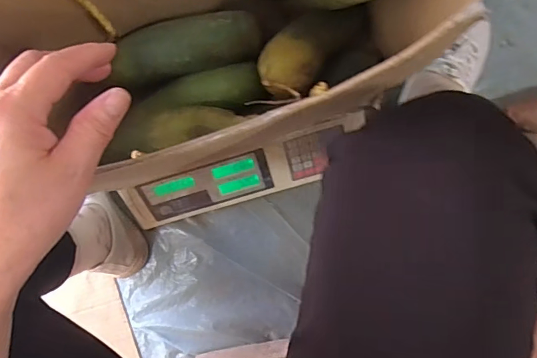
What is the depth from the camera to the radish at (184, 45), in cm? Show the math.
Edges: (111, 66), (259, 27)
True span across the line of sight ~ 15.5 cm
Apparent span = sqrt((259 - 111)**2 + (66 - 27)**2) = 153 px
Focal length ~ 430 px
Depth = focal length * true span / apparent span = 430 * 15.5 / 153 = 43.6 cm
